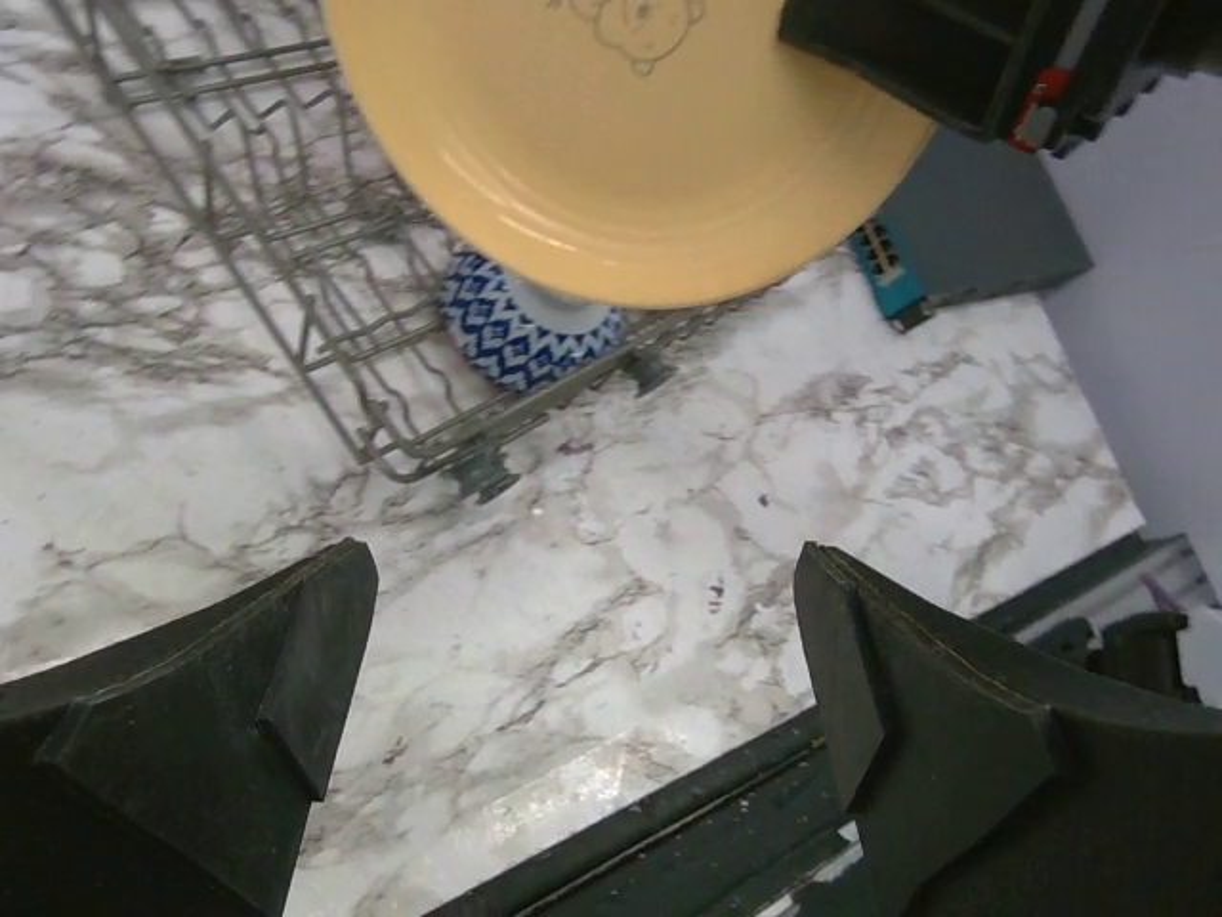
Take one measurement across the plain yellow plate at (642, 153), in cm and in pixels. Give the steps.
True span ≈ 17.9 cm
Opposite edges: (388, 153), (917, 153)
Span in pixels = 917 − 388 = 529 px
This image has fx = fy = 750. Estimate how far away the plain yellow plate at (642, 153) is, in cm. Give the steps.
Depth = focal length × true span / span in pixels = 750 × 17.9 / 529 = 25.4 cm
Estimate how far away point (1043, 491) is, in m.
0.68
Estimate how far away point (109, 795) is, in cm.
7.4
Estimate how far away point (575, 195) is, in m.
0.28
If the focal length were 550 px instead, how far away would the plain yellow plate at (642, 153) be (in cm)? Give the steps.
Depth = focal length × true span / span in pixels = 550 × 17.9 / 529 = 18.6 cm
